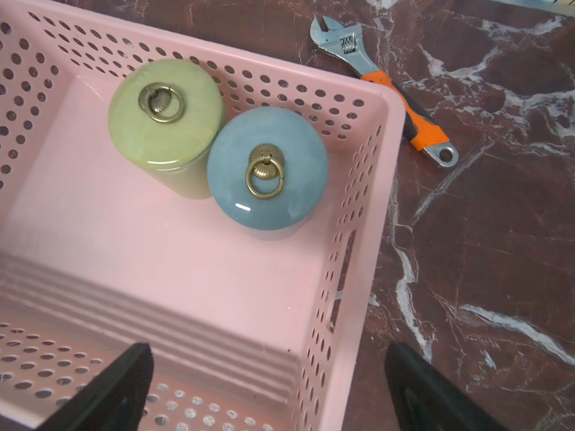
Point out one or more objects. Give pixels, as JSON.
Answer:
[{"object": "adjustable wrench", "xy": [390, 84]}]

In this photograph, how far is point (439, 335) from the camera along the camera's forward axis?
0.234 meters

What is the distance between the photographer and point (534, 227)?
0.257 m

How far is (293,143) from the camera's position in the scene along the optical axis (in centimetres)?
15.8

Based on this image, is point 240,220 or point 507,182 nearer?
point 240,220

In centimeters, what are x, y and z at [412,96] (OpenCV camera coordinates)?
(13.2, -11.9, 27.6)

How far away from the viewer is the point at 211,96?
16.4 cm

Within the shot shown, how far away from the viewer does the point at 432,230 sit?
251 mm

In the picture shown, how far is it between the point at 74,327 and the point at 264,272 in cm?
18.2

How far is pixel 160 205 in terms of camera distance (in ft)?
0.777

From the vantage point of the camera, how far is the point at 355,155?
9.37 inches

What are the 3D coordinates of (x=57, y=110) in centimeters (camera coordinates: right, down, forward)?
(-24.7, -10.5, 24.5)

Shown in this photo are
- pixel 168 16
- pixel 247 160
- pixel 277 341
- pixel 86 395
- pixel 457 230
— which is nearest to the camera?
pixel 86 395

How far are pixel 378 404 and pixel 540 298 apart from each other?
17.2 centimetres

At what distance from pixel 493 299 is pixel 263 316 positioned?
21.0 centimetres

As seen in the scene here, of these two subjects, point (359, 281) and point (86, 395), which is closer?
point (86, 395)

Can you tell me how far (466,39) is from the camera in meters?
0.293
